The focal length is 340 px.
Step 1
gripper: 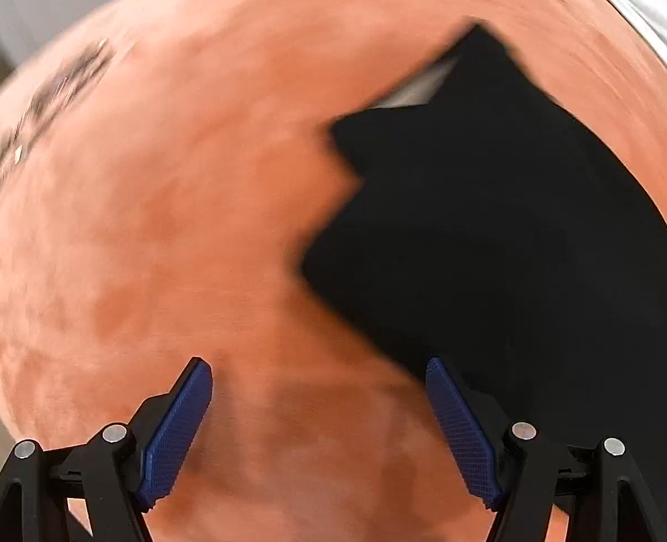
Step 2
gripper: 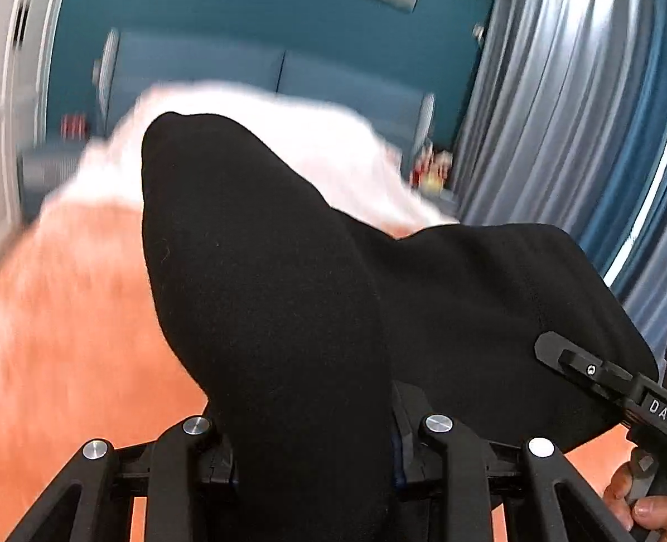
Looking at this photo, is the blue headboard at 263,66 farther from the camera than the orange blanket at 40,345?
yep

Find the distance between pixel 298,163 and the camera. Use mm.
approximately 1132 mm

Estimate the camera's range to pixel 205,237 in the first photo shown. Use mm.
approximately 137 mm

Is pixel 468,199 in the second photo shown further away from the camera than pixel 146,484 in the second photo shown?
yep

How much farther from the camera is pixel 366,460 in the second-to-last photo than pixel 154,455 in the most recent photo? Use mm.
66 mm

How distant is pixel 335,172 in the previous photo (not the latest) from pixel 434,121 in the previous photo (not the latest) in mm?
approximately 58 mm

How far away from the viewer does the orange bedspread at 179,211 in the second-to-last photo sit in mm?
approximately 137 mm

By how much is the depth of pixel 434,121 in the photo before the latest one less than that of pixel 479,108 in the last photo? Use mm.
1852 mm

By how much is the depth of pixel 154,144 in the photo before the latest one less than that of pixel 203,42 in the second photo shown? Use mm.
1233 mm

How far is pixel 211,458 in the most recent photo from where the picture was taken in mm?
approximately 70 mm

